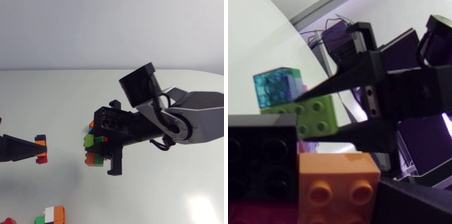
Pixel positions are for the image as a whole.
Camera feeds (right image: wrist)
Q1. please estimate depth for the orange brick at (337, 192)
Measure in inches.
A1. roughly 3.8 in

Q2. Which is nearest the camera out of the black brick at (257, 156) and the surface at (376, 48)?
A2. the black brick at (257, 156)

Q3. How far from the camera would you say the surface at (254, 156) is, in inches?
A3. roughly 3.5 in

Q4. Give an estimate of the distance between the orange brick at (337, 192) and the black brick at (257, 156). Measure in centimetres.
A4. roughly 3.5 cm

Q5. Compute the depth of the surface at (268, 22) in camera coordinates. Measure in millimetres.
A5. roughly 734 mm

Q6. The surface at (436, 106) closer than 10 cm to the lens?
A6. no

